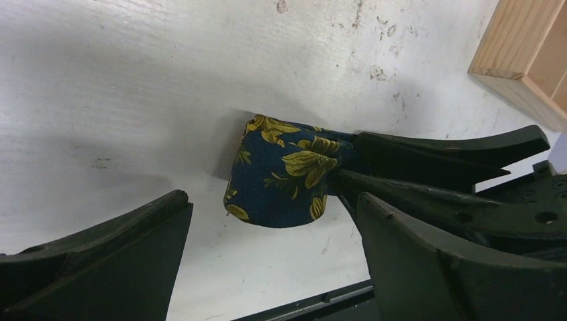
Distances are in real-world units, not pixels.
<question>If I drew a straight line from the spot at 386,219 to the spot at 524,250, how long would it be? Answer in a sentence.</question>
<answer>The real-world distance between the spot at 386,219 and the spot at 524,250 is approximately 3.3 inches.</answer>
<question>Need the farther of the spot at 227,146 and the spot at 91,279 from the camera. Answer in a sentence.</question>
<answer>Of the spot at 227,146 and the spot at 91,279, the one sitting further away is the spot at 227,146.</answer>
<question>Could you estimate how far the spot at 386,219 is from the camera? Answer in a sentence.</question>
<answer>The z-distance from the camera to the spot at 386,219 is 4.1 inches.</answer>
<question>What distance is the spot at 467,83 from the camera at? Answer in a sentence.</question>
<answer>Seen from the camera, the spot at 467,83 lies at a depth of 12.2 inches.</answer>
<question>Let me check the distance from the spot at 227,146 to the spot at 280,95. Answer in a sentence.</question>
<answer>distance from the spot at 227,146 to the spot at 280,95 is roughly 1.8 inches</answer>
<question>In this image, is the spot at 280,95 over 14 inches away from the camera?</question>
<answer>No.</answer>
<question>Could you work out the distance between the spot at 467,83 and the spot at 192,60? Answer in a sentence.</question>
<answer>The segment joining the spot at 467,83 and the spot at 192,60 has a length of 11.6 inches.</answer>
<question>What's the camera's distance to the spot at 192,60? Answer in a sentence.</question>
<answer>The image puts the spot at 192,60 at a depth of 5.8 inches.</answer>
